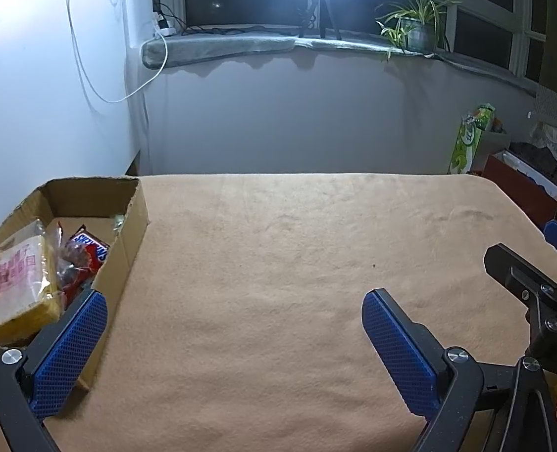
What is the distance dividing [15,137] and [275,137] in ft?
2.333

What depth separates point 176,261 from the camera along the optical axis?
1.089 ft

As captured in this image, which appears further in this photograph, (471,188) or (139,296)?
(471,188)

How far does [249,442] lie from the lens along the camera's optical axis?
18.8 centimetres

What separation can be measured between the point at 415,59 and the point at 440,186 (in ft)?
1.753

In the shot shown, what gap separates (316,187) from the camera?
18.81 inches

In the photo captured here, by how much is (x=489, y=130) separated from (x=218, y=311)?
1.079 m

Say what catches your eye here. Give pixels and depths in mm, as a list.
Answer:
- cardboard box (129, 240): 302 mm
- potted plant (414, 22): 700 mm
- white cabinet (18, 71): 260 mm
- tan-covered table (290, 269): 339 mm

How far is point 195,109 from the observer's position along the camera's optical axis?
0.802m

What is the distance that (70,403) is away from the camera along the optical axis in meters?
0.182

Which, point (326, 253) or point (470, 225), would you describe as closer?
point (326, 253)

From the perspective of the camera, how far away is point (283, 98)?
2.690ft

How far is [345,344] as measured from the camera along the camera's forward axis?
265mm

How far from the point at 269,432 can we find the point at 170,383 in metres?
0.091

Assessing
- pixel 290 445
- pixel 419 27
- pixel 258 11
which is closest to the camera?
pixel 290 445

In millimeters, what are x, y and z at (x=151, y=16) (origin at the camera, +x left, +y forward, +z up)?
(424, 814, 738)

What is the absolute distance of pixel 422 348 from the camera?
7.7cm

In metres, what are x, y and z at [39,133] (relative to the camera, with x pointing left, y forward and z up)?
(0.358, 0.341, 0.137)
